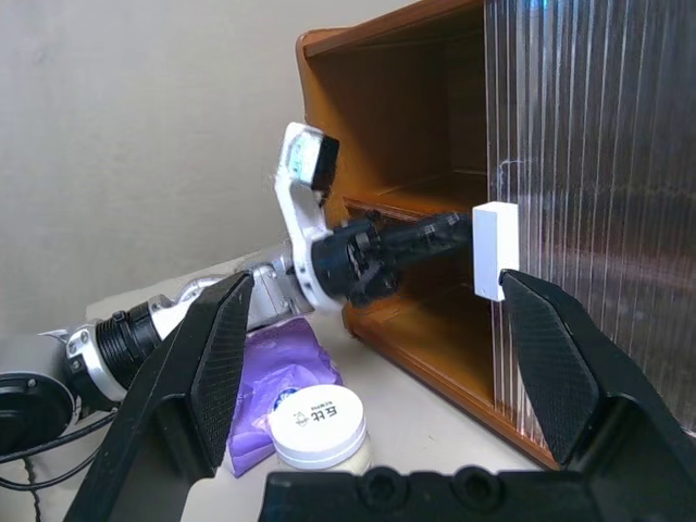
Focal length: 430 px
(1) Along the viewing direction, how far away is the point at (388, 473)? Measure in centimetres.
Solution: 6.3 cm
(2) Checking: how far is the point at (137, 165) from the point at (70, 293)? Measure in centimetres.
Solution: 28.4 cm
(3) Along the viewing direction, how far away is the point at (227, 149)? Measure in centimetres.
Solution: 90.5 cm
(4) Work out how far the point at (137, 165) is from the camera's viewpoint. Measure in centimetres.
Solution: 83.7 cm
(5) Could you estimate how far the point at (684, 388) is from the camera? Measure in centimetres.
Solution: 20.8 cm
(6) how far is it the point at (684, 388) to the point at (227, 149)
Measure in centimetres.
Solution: 86.1 cm
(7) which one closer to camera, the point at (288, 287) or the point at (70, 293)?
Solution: the point at (288, 287)
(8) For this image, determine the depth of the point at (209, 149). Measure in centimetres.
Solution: 88.8 cm
